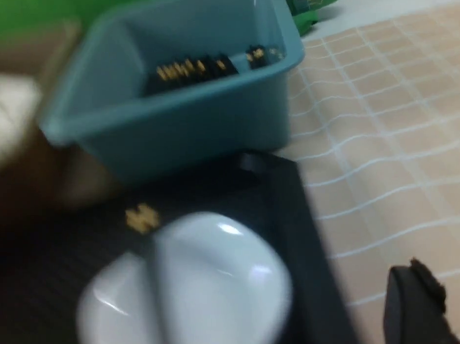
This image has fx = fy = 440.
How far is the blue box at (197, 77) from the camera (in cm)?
36.6
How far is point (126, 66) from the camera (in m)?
0.559
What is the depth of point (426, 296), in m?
0.093
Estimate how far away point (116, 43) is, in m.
0.556
